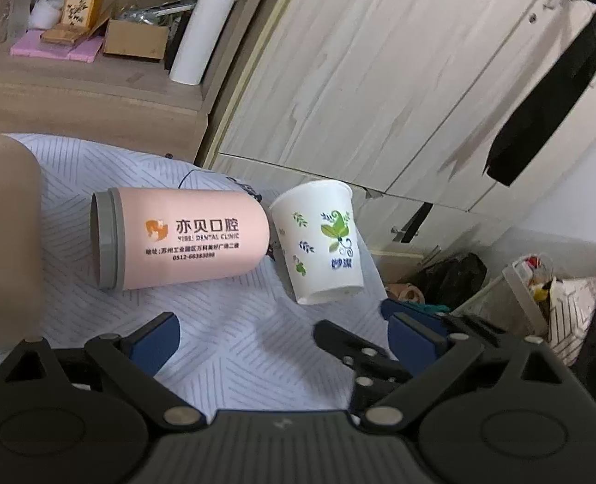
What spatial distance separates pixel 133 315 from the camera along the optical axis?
0.19 m

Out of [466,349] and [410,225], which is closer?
[466,349]

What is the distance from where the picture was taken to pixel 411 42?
1.474ft

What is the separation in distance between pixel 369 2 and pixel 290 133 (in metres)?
0.25

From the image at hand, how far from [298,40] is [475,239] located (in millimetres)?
983

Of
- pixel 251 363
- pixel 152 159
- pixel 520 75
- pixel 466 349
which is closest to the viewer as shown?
pixel 466 349

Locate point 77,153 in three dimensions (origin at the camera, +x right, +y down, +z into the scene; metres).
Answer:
(-0.170, -0.068, 0.221)

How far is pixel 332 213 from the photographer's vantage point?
0.25 metres

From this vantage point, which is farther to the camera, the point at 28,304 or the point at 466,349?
the point at 28,304

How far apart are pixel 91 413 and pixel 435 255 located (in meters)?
1.16

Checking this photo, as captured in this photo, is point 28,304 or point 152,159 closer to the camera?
point 28,304

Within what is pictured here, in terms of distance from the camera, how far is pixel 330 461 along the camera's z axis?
0.05 m

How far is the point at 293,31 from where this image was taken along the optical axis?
40.5cm

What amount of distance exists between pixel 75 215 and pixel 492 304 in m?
0.98

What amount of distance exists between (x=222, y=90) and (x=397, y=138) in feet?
1.09

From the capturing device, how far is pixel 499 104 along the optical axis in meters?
0.59

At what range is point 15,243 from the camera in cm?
12.1

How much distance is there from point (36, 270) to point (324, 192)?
0.20 m

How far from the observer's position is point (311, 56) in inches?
17.45

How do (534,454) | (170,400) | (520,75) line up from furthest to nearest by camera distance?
(520,75) > (170,400) > (534,454)

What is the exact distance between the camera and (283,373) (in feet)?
0.72

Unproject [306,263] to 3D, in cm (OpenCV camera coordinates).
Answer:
(0.6, 1.5, 24.2)

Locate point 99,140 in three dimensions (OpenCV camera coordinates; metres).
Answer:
(-0.326, -0.168, 0.484)
